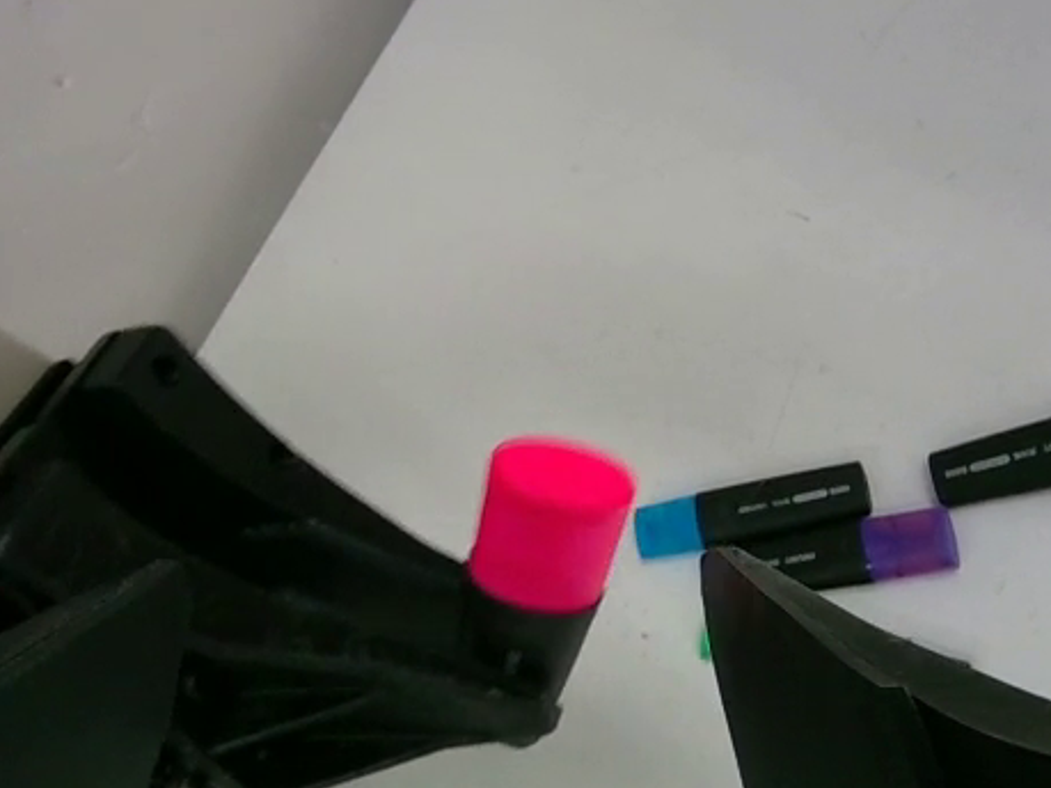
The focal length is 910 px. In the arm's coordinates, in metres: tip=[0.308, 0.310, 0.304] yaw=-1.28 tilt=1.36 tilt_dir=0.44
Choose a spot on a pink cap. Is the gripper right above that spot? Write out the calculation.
Pink cap: at (555, 507)
Spot straight below the gripper: (534, 607)
Error right in the image ≈ 0.016 m
Error up in the image ≈ 0.011 m
Image right, in the arm's axes = (cos(yaw), sin(yaw)) = (cos(-1.28), sin(-1.28)) = (0.287, -0.958)
Image up, in the arm's axes = (-sin(yaw), cos(yaw)) = (0.958, 0.287)
Move = error right × image right + error up × image up = 0.016 × (0.287, -0.958) + 0.011 × (0.958, 0.287) = (0.015, -0.012) m
Goal = tip + move = (0.308, 0.310) + (0.015, -0.012) = (0.323, 0.298) m
Distance to move = √(0.015² + (-0.012)²) = 0.019 m
Lined up (within 0.02 m)? 0.019 < 0.02, so yes
